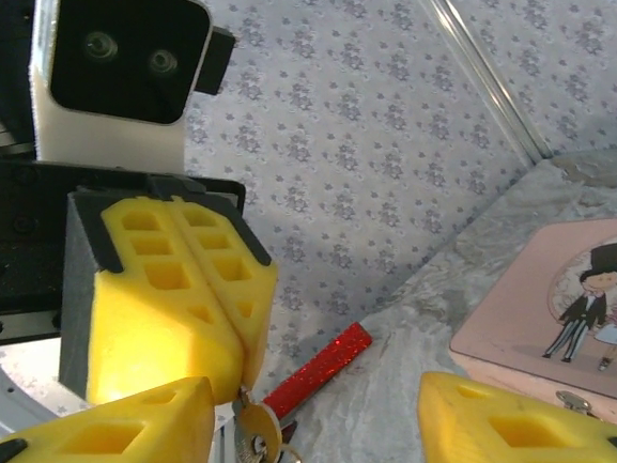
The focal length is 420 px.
Q1. Need depth of the spot at pixel [579, 357] from the camera.
[1] 0.49m
[2] 0.27m
[3] 0.08m
[4] 0.15m
A1. [2] 0.27m

Q2. quick q: the spot at pixel [37, 370] under 0.37m from the cam?
[1] No
[2] Yes
A2. [1] No

Q3. Report the depth value at the spot at pixel [612, 350].
[1] 2.51m
[2] 0.26m
[3] 1.18m
[4] 0.55m
A3. [2] 0.26m

Q4. Which is nearer to us in this shot, the spot at pixel [176, 29] or the spot at pixel [427, 92]?
[1] the spot at pixel [176, 29]
[2] the spot at pixel [427, 92]
A4. [1] the spot at pixel [176, 29]

Q5. I want to know how far the spot at pixel [46, 195] is from the camera.
[1] 0.04m
[2] 0.07m
[3] 0.13m
A5. [3] 0.13m

Q6. Camera distance of the spot at pixel [339, 175]?
[1] 0.34m
[2] 1.59m
[3] 0.74m
[4] 3.44m
A6. [3] 0.74m

